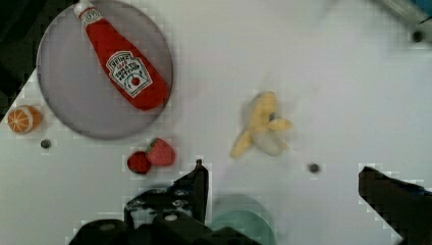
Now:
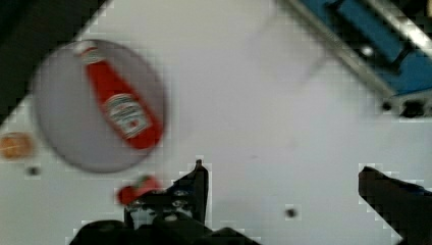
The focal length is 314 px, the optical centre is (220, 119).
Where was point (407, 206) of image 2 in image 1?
on the gripper
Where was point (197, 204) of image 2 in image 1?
on the gripper
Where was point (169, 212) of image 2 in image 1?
on the gripper
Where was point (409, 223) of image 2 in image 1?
on the gripper
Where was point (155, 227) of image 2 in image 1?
on the gripper
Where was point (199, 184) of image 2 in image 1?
on the gripper
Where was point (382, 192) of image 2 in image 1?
on the gripper
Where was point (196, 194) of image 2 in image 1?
on the gripper
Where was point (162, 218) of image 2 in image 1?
on the gripper
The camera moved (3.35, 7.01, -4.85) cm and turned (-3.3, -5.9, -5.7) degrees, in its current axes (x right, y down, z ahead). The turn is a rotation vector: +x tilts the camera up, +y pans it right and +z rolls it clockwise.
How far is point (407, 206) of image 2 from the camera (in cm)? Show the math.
In image 1: it moves with the camera, so can't triangulate
Estimated depth: about 12.8 cm
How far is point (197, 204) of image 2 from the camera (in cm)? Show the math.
In image 1: it moves with the camera, so can't triangulate
Estimated depth: about 11.6 cm
